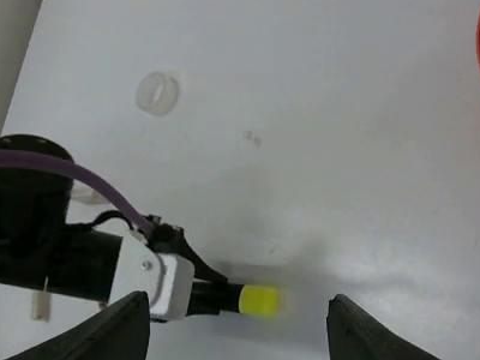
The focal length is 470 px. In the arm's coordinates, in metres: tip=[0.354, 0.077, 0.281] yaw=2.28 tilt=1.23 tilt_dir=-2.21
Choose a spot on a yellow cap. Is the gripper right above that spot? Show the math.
Yellow cap: pixel (259, 300)
Going straight down, the gripper lands at: (427, 350)
Gap right in the image ≈ -0.138 m
Gap up in the image ≈ 0.048 m
Image right, in the arm's axes = (cos(yaw), sin(yaw)) = (cos(2.28), sin(2.28)) = (-0.651, 0.759)
Image up, in the arm's axes = (-sin(yaw), cos(yaw)) = (-0.759, -0.651)
Move = gap right * image right + gap up * image up = -0.138 * (-0.651, 0.759) + 0.048 * (-0.759, -0.651) = (0.053, -0.136) m
New position = tip + move = (0.354, 0.077) + (0.053, -0.136) = (0.407, -0.059) m
Distance to move = sqrt(0.053^2 + (-0.136)^2) = 0.146 m
Lined up (within 0.02 m)? 0.146 >= 0.02, so no
